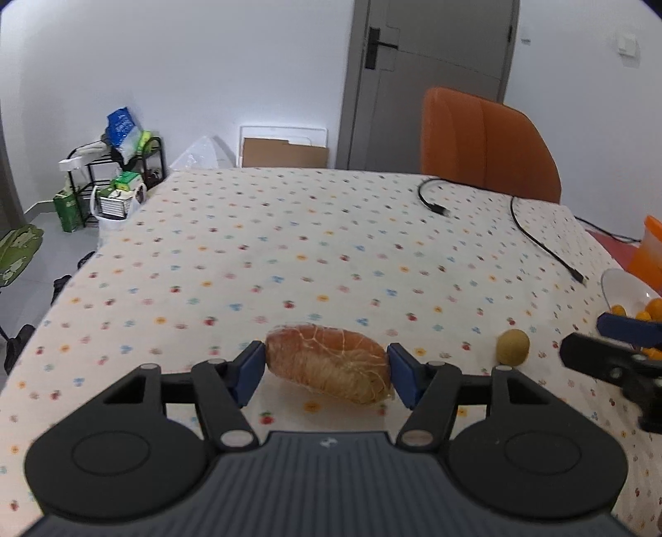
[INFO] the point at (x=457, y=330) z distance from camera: 8.4 in.
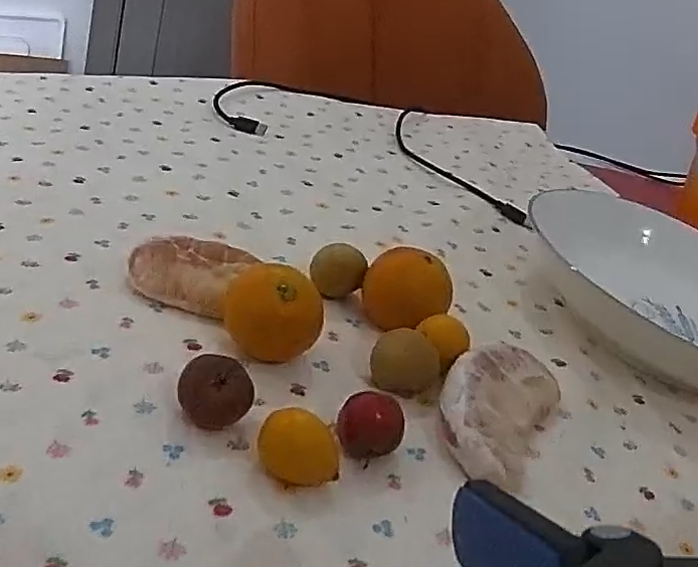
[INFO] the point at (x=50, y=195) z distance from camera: 14.8 in.
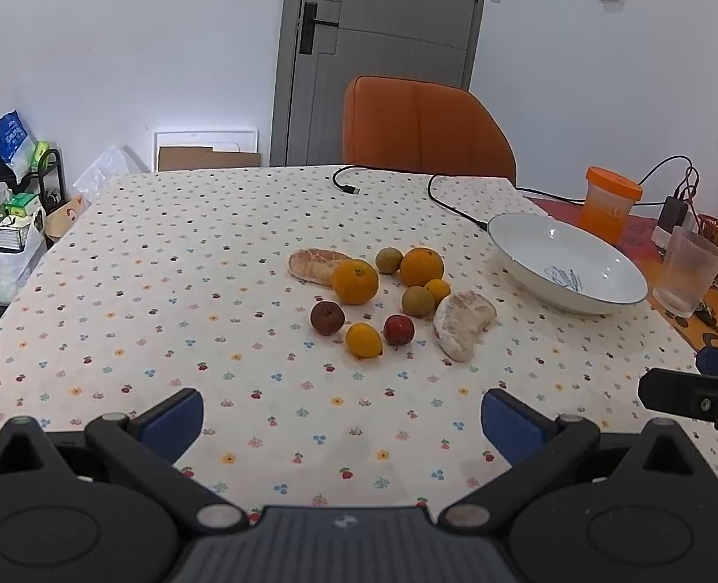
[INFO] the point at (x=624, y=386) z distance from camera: 12.5 in.
